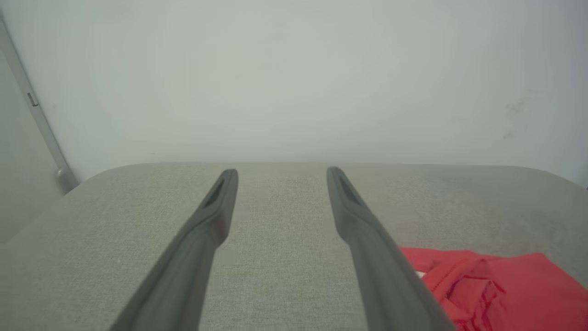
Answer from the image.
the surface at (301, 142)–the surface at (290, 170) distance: 215mm.
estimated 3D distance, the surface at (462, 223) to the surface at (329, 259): 222mm.
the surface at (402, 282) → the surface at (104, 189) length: 503mm.
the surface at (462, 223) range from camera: 331mm.
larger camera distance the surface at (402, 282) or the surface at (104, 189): The surface at (104, 189).
